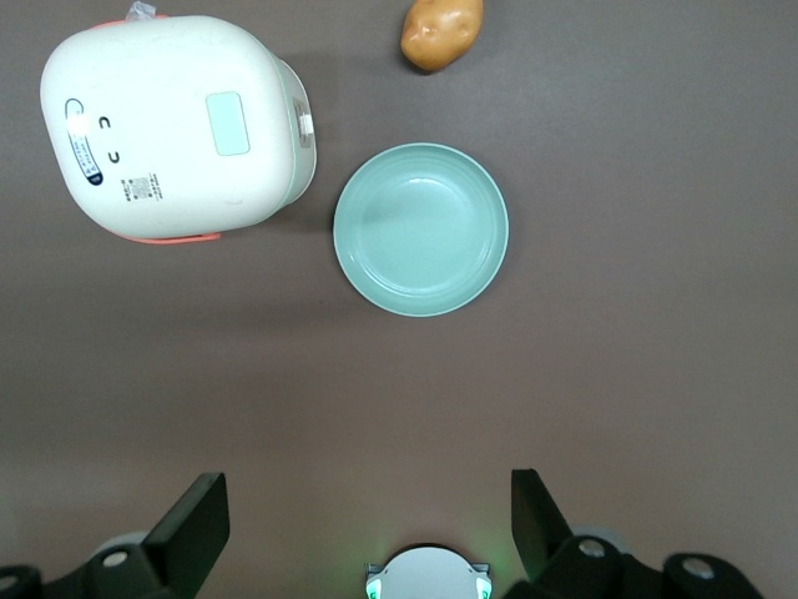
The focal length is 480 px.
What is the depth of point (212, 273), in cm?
58.5
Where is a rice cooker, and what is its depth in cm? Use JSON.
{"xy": [178, 121], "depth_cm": 35.8}
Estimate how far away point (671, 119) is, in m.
0.52
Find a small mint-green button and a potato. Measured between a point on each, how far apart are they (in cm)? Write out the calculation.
Small mint-green button: pixel (226, 111), depth ≈ 35.6 cm
Potato: pixel (442, 28), depth ≈ 45.3 cm
Offset in the image plane ≈ 20.6 cm
Depth offset = 45.3 - 35.6 = 9.7 cm
Distance = √(offset in the image plane² + depth offset²) = √(20.6² + 9.7²) = 22.8 cm
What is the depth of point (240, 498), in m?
0.68
